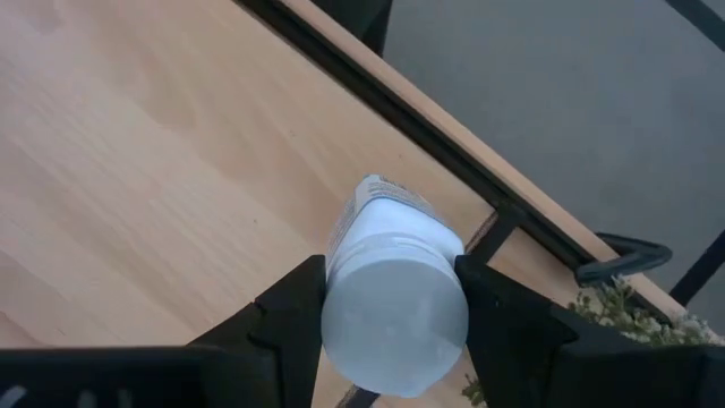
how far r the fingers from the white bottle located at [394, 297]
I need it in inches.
The white bottle located at [394, 297] is 0.9in away.
